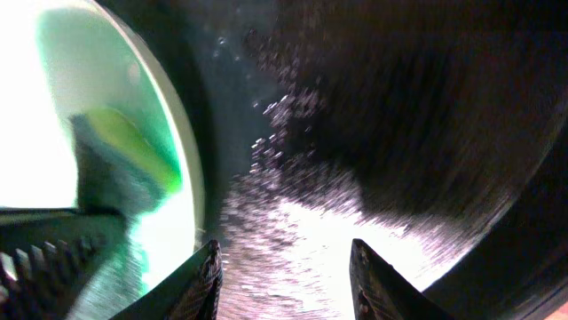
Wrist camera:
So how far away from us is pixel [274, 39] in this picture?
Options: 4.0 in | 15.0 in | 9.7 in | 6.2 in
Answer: 4.0 in
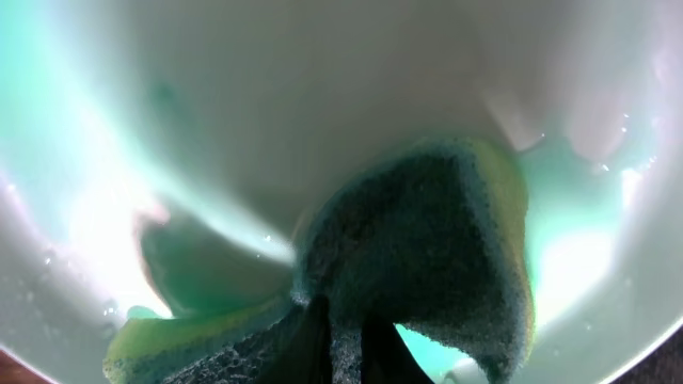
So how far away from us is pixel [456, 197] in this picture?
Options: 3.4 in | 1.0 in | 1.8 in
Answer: 3.4 in
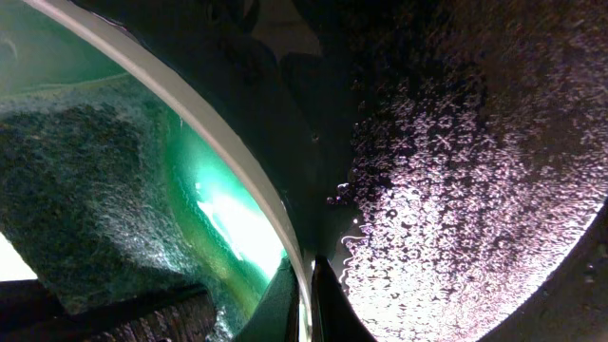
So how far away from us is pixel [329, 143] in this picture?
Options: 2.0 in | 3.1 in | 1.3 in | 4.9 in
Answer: 3.1 in
